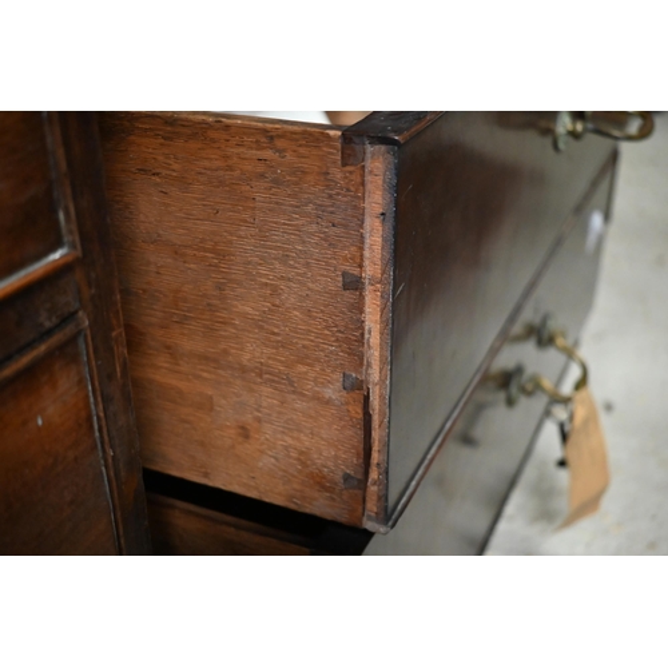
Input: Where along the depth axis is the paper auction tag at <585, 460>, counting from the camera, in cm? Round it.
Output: That's 104 centimeters.
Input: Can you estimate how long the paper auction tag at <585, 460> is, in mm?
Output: I make the paper auction tag at <585, 460> about 100 millimeters.
